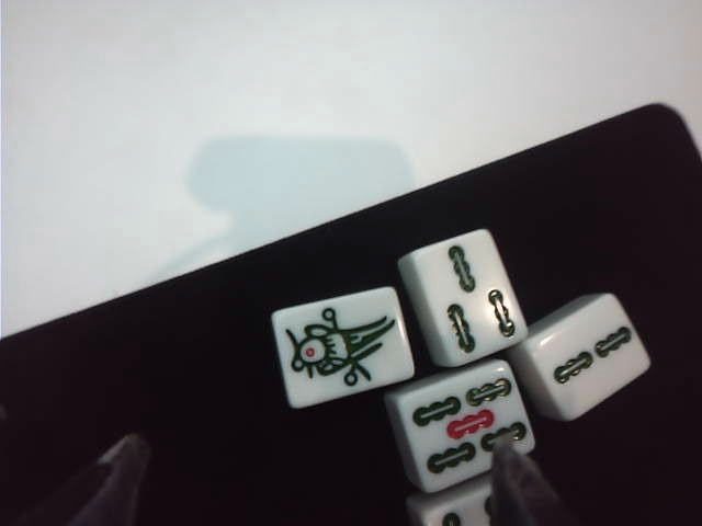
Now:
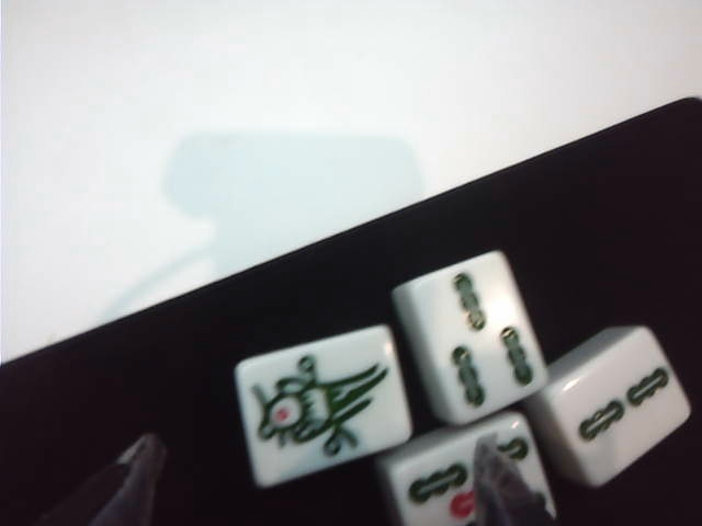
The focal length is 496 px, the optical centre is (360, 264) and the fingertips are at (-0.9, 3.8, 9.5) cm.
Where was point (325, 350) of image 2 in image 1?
[343, 304]
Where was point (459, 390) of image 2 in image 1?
[453, 339]
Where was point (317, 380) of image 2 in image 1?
[337, 327]
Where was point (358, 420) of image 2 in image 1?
[371, 359]
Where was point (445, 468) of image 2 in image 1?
[442, 400]
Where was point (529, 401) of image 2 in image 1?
[511, 350]
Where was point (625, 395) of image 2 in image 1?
[594, 347]
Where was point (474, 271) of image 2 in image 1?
[465, 244]
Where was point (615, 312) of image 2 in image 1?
[588, 283]
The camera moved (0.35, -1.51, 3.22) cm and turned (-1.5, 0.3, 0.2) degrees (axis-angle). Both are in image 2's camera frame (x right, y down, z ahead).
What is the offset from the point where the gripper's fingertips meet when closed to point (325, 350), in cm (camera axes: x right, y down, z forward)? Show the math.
In image 1: (343, 304)
Lens distortion: small
Corrected for the turn = (343, 304) rotated by (1.5, -0.3, -0.2) degrees = (341, 291)
Shift in y = 291 − 350 = -59 px
Pixels from centre = 291 − 264 = 27 px
Depth = (focal length × move down − pixels from centre × move ahead) / shift = (496 × (-1.51) − 27 × 3.22) / (-59) = (-748.96 − 86.94) / (-59) = -835.9 / (-59) = 14.2 cm
Right of the camera = (x − centre x) × depth / focal length = (325 − 360) × 14.2 / 496 = -1.0 cm
Down from the camera = (y − centre y) × depth / focal length = (350 − 264) × 14.2 / 496 = 2.5 cm
Offset = (right, down, depth) − fingertips = (-1.0, 2.5, 14.2) − (-0.9, 3.8, 9.5) = (-0.1, -1.3, 4.7) cm
Would the fingertips close on that exact spot? no
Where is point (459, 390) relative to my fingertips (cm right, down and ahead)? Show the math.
In image 1: (453, 339)
Lens distortion: small
Corrected for the turn = (453, 339) rotated by (1.5, -0.3, -0.2) degrees = (450, 325)
Shift in y = 325 − 390 = -65 px
Pixels from centre = 325 − 264 = 61 px
Depth = (focal length × move down − pixels from centre × move ahead) / shift = (496 × (-1.51) − 61 × 3.22) / (-65) = (-748.96 − 196.42) / (-65) = -945.38 / (-65) = 14.5 cm
Right of the camera = (x − centre x) × depth / focal length = (459 − 360) × 14.5 / 496 = 2.9 cm
Down from the camera = (y − centre y) × depth / focal length = (390 − 264) × 14.5 / 496 = 3.7 cm
Offset = (right, down, depth) − fingertips = (2.9, 3.7, 14.5) − (-0.9, 3.8, 9.5) = (3.8, -0.1, 5.0) cm
Would the fingertips close on that exact spot? no
